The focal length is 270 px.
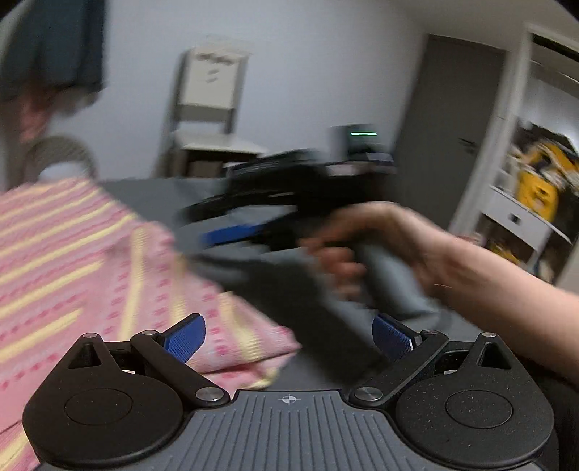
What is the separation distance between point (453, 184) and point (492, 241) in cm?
63.5

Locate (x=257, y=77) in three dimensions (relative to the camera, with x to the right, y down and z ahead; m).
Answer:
(-0.193, -1.053, 1.403)

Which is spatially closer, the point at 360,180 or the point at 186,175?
the point at 360,180

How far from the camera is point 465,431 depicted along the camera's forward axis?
0.037 metres

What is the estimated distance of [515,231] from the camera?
1325 millimetres

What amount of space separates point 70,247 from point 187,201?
211 mm

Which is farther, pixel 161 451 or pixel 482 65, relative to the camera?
pixel 482 65

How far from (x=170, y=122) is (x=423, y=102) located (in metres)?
2.165

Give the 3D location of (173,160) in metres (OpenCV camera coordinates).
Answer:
(-0.641, -0.500, 1.344)

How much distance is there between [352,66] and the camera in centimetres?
167.1

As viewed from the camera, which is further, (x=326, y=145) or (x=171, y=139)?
(x=326, y=145)

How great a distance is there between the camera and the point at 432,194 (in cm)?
211.2

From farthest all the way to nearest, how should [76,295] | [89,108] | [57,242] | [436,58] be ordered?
[436,58]
[89,108]
[57,242]
[76,295]

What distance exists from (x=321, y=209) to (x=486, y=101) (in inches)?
93.08

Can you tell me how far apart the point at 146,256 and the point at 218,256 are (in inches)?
3.46

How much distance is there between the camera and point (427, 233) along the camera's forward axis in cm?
20.6

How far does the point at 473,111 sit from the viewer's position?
1.649 meters

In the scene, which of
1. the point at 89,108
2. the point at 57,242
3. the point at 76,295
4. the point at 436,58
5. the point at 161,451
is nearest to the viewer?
the point at 161,451

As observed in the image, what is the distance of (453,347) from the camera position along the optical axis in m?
0.080

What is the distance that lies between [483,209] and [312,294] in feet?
6.232

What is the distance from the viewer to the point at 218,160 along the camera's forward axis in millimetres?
1135

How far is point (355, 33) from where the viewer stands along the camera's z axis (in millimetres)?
1503

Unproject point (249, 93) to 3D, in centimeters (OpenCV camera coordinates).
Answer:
(-24.3, -95.6, 144.2)
